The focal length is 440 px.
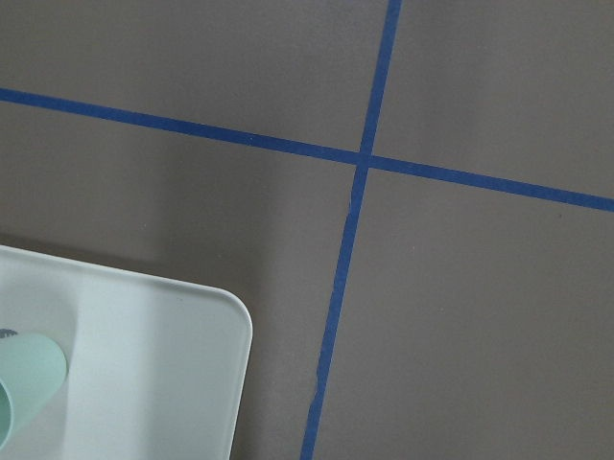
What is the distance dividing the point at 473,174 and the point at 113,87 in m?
0.301

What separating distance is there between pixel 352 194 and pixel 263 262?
0.092m

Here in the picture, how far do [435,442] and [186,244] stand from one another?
26.6 cm

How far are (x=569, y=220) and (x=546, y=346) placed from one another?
4.15 inches

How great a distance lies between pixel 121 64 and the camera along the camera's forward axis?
0.359 meters

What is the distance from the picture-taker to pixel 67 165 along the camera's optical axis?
365 millimetres

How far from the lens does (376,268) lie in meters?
0.365

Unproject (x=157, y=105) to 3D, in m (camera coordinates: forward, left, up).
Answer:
(0.361, 0.122, 0.100)

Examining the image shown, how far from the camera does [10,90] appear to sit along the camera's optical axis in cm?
36.2

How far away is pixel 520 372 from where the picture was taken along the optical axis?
36.8 centimetres

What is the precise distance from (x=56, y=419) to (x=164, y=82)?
0.298 meters

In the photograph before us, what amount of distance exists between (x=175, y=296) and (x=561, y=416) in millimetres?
338

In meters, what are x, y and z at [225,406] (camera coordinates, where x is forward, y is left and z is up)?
(0.370, 0.068, -0.149)

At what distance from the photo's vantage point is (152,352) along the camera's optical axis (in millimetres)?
369

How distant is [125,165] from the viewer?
364mm

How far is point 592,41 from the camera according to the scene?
0.351 meters

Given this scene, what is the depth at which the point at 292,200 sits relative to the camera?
14.29 inches

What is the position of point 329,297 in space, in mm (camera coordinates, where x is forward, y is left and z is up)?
(367, -19, -57)
